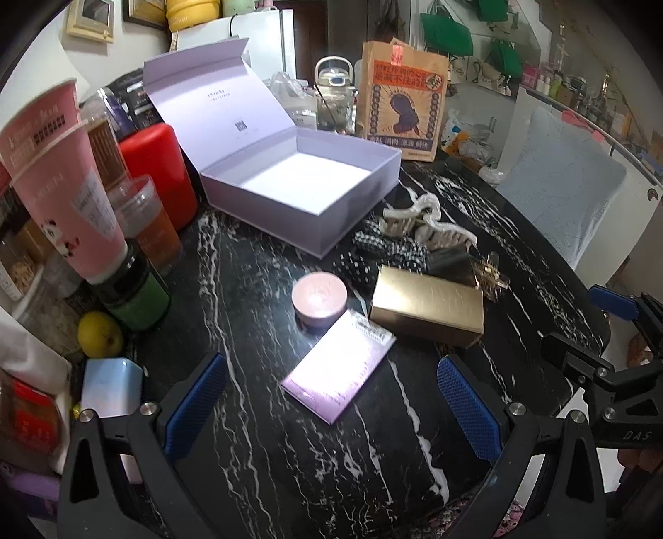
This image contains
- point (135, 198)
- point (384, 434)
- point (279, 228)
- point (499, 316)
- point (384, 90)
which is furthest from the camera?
point (384, 90)

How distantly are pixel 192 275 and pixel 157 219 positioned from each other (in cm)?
8.0

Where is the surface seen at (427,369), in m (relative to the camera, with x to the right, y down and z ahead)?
(0.084, 0.077, 0.201)

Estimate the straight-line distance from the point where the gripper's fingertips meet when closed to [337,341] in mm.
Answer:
74

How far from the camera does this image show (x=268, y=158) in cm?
41.3

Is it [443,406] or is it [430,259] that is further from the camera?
[430,259]

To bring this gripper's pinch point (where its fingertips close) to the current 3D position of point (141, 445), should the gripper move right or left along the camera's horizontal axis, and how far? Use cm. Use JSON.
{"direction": "left", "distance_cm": 5.3}

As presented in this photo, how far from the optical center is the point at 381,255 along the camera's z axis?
0.28m

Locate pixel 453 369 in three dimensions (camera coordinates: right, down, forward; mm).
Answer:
(51, 37, 93)

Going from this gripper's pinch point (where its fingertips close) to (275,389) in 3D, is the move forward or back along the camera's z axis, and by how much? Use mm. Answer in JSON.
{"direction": "forward", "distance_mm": 63}

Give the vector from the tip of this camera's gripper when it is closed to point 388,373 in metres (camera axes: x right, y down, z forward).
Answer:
(0.049, 0.043, 0.071)

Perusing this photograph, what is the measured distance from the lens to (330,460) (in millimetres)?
157

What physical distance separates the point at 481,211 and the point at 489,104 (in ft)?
7.23

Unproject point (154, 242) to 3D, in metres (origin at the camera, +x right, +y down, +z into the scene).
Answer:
(-0.199, -0.043, 0.236)

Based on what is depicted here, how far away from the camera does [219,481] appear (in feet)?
0.46

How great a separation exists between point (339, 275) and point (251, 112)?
34.8cm

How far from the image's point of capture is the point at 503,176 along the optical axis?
4.391ft

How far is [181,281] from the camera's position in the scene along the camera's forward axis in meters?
0.27

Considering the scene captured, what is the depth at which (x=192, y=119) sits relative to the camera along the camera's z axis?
0.30m

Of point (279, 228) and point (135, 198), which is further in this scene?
point (279, 228)

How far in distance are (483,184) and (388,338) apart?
1.344ft

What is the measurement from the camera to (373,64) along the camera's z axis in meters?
0.30

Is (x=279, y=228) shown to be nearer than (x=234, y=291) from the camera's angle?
No

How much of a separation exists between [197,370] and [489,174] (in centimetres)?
188.9

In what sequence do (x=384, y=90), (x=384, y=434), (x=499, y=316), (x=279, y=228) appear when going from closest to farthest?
(x=384, y=434)
(x=499, y=316)
(x=279, y=228)
(x=384, y=90)

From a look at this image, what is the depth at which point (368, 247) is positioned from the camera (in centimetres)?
27.5

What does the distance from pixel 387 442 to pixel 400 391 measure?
0.04m
